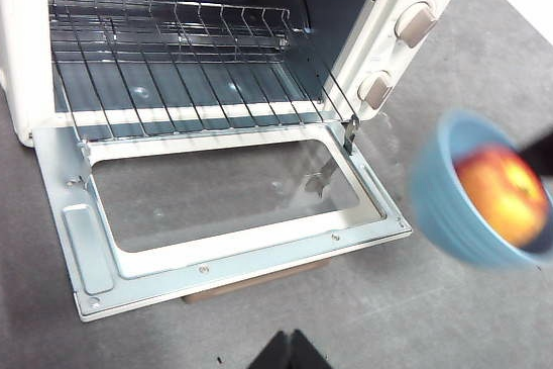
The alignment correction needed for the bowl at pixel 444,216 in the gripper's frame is 4.4 in to the right and 1.4 in down.
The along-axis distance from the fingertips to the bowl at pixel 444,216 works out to 8.3 in.
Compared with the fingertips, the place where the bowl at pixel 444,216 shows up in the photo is higher.
